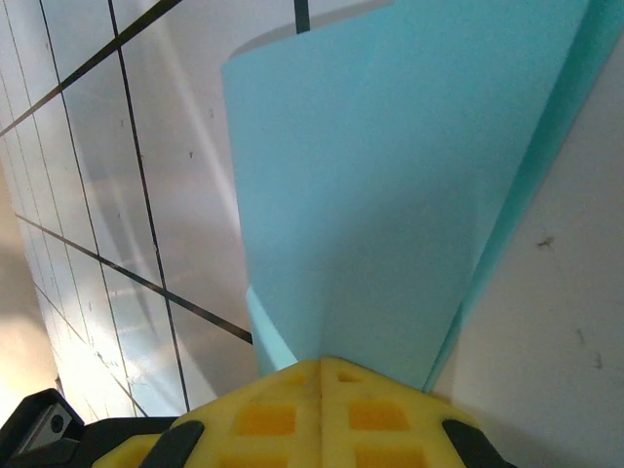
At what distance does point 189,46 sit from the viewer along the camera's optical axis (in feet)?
0.35

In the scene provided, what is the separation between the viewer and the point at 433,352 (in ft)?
0.23

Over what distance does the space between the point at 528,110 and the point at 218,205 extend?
0.09 meters

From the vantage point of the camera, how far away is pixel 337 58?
7.0 cm

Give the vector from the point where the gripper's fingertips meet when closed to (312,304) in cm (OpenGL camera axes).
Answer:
(-0.2, 1.9, 0.2)

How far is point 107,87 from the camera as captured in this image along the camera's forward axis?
0.16 meters

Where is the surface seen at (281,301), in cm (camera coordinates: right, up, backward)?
(-0.8, -1.7, -10.0)

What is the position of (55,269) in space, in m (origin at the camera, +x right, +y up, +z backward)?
(-0.256, -0.031, -0.381)

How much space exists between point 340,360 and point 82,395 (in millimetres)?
480

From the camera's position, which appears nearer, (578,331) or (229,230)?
(578,331)

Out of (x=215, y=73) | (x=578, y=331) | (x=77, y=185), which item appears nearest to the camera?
(x=578, y=331)

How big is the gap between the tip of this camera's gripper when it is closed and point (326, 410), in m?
0.03

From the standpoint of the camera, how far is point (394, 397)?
70 millimetres

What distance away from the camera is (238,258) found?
11.4cm

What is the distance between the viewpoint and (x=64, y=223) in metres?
0.29

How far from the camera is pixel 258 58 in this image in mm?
86

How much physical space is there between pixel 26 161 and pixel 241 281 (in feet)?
1.15

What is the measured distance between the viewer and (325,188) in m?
0.08

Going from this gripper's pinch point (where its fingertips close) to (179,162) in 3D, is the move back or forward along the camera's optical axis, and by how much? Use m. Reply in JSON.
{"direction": "forward", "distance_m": 0.034}

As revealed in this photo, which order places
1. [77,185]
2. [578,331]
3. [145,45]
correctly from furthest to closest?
[77,185] → [145,45] → [578,331]

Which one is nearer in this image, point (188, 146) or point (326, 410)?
point (326, 410)

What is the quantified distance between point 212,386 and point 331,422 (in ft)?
0.34

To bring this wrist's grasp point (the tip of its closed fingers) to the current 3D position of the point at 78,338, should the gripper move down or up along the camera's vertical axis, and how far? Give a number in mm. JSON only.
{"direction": "down", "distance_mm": 64}

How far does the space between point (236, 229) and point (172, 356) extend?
3.90 inches

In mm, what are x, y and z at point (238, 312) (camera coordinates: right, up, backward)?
(-23, -24, -122)

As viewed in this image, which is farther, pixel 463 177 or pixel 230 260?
pixel 230 260

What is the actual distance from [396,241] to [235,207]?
5.4cm
